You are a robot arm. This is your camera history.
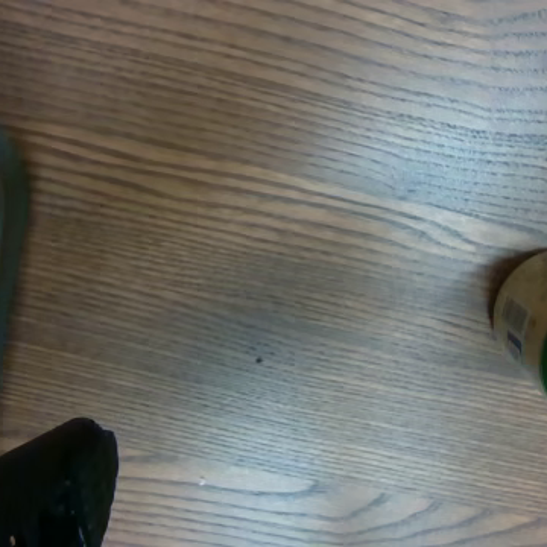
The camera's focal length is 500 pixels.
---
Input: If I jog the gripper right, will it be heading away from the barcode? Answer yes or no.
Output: No.
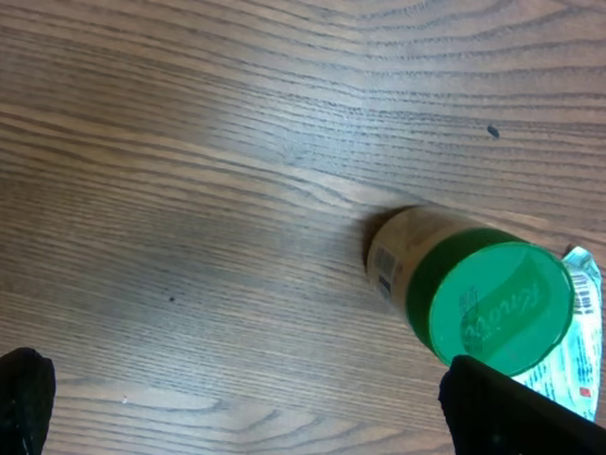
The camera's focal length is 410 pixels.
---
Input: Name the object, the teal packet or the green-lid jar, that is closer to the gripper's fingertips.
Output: The green-lid jar.
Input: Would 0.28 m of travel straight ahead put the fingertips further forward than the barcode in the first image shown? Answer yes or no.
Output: Yes.
